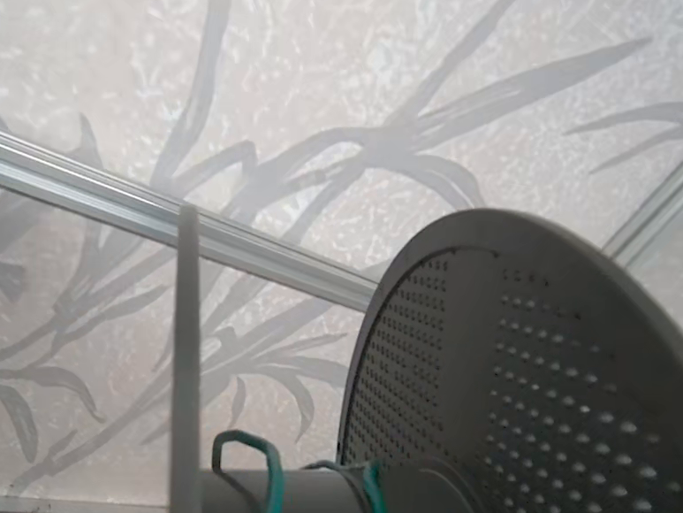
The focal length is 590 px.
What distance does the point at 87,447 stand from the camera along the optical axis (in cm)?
64.8

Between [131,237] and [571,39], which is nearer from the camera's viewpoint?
[131,237]

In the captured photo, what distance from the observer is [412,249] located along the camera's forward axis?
0.169 meters

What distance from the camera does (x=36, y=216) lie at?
18.81 inches

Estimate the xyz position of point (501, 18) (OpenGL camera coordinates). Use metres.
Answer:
(0.130, 0.194, -0.620)

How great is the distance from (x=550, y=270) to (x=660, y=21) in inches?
27.41

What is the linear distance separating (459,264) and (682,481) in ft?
0.219

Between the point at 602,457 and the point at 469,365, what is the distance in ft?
0.134

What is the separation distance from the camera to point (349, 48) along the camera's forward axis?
21.93 inches

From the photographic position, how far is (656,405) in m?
0.089

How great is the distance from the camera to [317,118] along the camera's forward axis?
1.889ft

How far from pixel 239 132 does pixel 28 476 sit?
447mm

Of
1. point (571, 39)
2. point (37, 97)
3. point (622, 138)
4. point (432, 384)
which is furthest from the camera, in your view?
point (622, 138)

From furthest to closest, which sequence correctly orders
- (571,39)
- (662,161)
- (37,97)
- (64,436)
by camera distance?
(662,161), (571,39), (64,436), (37,97)

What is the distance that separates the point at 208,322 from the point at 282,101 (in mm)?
234

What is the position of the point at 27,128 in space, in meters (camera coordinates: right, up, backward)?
(-0.245, 0.096, -0.438)

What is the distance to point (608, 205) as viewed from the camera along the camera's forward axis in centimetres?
86.3

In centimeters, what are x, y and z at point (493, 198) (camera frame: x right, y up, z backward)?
(15.9, 5.5, -75.5)

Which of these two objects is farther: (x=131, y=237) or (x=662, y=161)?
(x=662, y=161)

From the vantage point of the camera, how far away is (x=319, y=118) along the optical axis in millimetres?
577

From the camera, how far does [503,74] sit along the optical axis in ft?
2.159

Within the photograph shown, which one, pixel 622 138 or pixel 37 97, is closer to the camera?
pixel 37 97
